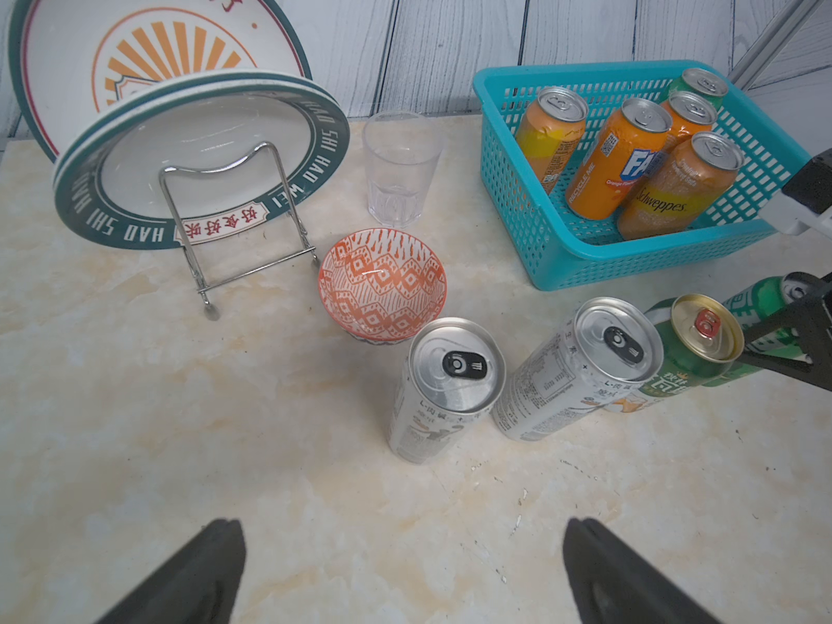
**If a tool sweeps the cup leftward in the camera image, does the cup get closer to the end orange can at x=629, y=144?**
No.

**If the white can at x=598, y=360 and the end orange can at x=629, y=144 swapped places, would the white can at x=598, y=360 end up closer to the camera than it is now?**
No.

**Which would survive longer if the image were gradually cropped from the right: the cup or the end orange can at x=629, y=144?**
The cup.

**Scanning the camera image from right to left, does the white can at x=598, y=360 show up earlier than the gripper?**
Yes.

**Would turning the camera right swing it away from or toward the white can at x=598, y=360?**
Toward.

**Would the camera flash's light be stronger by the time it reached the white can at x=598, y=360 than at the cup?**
Yes.

